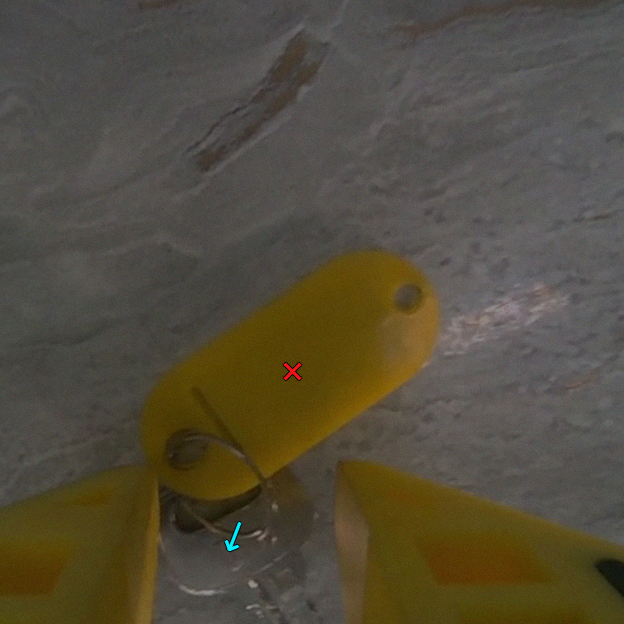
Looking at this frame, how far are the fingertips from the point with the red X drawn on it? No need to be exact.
0.02 metres.

